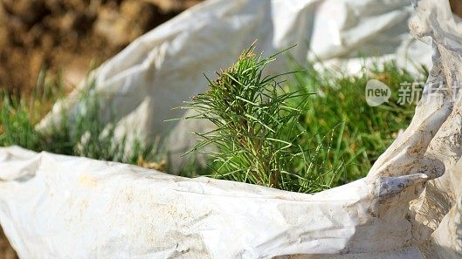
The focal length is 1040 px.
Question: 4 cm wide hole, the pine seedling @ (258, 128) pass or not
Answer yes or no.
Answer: No.

